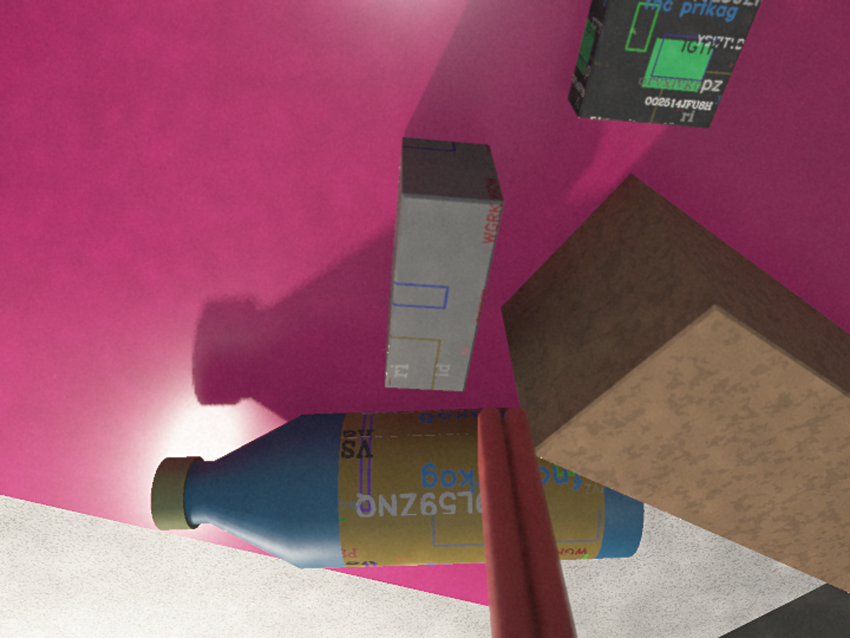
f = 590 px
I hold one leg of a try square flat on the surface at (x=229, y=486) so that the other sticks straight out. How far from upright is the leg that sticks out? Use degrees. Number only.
65
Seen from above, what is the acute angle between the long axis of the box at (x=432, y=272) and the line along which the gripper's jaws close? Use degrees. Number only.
82
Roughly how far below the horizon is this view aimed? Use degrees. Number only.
50
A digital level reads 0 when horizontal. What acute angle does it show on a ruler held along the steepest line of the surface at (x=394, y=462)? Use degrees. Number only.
71
